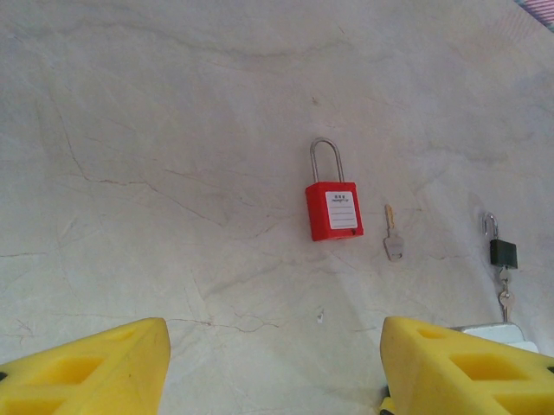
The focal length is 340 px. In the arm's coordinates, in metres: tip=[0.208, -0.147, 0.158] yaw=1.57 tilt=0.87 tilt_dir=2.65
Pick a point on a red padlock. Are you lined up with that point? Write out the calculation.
Red padlock: pixel (333, 207)
Spot straight below the gripper: (163, 320)
Gap right in the picture ≈ 0.119 m
Gap up in the picture ≈ 0.083 m
Picture right, in the arm's axes = (cos(yaw), sin(yaw)) = (cos(1.57), sin(1.57)) = (0.001, 1.000)
Picture up, in the arm's axes = (-sin(yaw), cos(yaw)) = (-1.000, 0.001)
Move = gap right * picture right + gap up * picture up = 0.119 * (0.001, 1.000) + 0.083 * (-1.000, 0.001) = (-0.083, 0.119) m
Goal = tip + move = (0.208, -0.147) + (-0.083, 0.119) = (0.125, -0.028) m
Length of the move = sqrt((-0.083)^2 + 0.119^2) = 0.145 m
Lined up (within 0.02 m)? 0.145 >= 0.02, so no
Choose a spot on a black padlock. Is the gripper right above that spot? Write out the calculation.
Black padlock: pixel (503, 251)
Spot straight below the gripper: (163, 320)
Gap right in the picture ≈ 0.359 m
Gap up in the picture ≈ 0.065 m
Picture right, in the arm's axes = (cos(yaw), sin(yaw)) = (cos(1.57), sin(1.57)) = (0.001, 1.000)
Picture up, in the arm's axes = (-sin(yaw), cos(yaw)) = (-1.000, 0.001)
Move = gap right * picture right + gap up * picture up = 0.359 * (0.001, 1.000) + 0.065 * (-1.000, 0.001) = (-0.065, 0.359) m
Goal = tip + move = (0.208, -0.147) + (-0.065, 0.359) = (0.143, 0.212) m
Length of the move = sqrt((-0.065)^2 + 0.359^2) = 0.365 m
Lined up (within 0.02 m)? 0.365 >= 0.02, so no
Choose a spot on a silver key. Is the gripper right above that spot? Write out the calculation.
Silver key: pixel (506, 298)
Spot straight below the gripper: (163, 320)
Gap right in the picture ≈ 0.367 m
Gap up in the picture ≈ 0.014 m
Picture right, in the arm's axes = (cos(yaw), sin(yaw)) = (cos(1.57), sin(1.57)) = (0.001, 1.000)
Picture up, in the arm's axes = (-sin(yaw), cos(yaw)) = (-1.000, 0.001)
Move = gap right * picture right + gap up * picture up = 0.367 * (0.001, 1.000) + 0.014 * (-1.000, 0.001) = (-0.014, 0.367) m
Goal = tip + move = (0.208, -0.147) + (-0.014, 0.367) = (0.194, 0.220) m
Length of the move = sqrt((-0.014)^2 + 0.367^2) = 0.367 m
Lined up (within 0.02 m)? 0.367 >= 0.02, so no
